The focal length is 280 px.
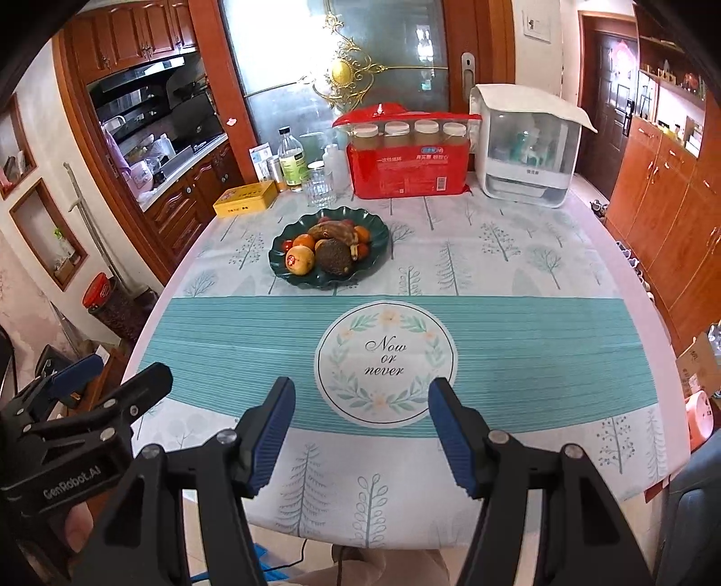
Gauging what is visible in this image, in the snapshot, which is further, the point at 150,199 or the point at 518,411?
the point at 150,199

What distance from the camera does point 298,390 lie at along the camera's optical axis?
1.217ft

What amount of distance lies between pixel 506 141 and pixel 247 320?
0.680 metres

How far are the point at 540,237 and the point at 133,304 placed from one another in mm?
1815

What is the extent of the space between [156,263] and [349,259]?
4.196ft

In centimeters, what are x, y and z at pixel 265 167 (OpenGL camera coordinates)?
(-30.4, 44.9, -74.8)

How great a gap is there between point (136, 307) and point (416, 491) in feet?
5.427

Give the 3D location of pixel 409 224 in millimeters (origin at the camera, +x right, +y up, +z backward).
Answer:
(105, 186, -572)

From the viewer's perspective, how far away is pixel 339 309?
0.451m

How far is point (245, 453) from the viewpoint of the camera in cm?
7.7

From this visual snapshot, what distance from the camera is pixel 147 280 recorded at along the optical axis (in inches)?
49.67

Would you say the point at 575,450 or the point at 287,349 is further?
the point at 287,349

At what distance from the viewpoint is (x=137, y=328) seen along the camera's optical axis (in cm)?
117.0

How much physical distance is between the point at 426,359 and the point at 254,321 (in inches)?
11.66

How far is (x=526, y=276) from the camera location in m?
0.443

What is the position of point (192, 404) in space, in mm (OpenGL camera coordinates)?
(-276, -153, -369)

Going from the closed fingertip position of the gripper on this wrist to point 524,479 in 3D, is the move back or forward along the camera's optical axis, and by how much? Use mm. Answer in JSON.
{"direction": "back", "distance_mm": 69}

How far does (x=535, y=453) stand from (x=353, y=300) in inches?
15.73

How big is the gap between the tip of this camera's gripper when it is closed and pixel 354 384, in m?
0.247

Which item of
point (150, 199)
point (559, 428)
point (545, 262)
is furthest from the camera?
point (150, 199)

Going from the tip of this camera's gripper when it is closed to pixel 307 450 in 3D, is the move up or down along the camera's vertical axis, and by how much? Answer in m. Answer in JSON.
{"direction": "down", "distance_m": 0.143}

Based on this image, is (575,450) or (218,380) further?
(218,380)

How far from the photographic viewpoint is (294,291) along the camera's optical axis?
491mm

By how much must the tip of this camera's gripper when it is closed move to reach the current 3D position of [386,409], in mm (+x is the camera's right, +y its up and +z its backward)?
(31, -92, -211)

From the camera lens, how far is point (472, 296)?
433 mm

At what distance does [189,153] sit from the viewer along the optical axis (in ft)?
4.484

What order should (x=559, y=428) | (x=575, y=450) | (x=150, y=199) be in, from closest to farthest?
(x=575, y=450), (x=559, y=428), (x=150, y=199)
